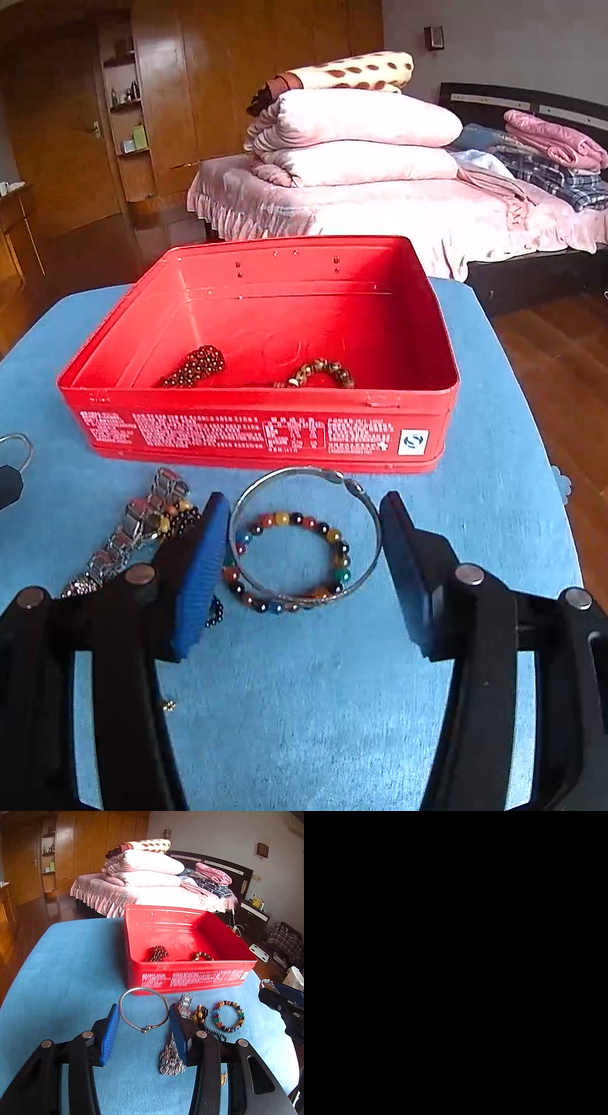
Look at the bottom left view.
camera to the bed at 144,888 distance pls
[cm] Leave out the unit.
101.1
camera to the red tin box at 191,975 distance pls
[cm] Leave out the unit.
20.9
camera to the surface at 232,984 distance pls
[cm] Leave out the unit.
25.8
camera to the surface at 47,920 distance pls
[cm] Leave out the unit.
154.6
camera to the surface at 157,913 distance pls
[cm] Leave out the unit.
37.0
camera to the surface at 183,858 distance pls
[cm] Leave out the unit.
233.7
